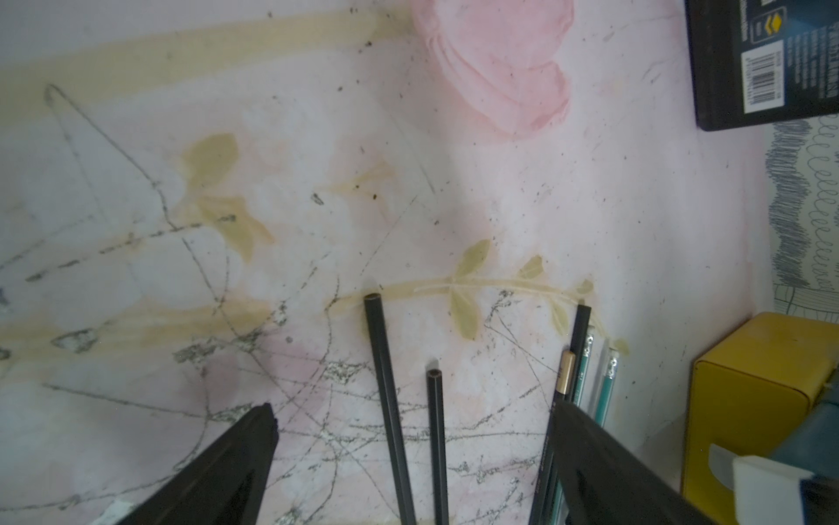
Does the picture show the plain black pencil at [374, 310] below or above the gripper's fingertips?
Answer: above
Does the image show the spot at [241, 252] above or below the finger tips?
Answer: above
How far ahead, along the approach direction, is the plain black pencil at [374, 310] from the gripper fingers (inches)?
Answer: 1.4
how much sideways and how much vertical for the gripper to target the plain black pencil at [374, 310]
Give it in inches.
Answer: left: 0.6 and up: 0.6
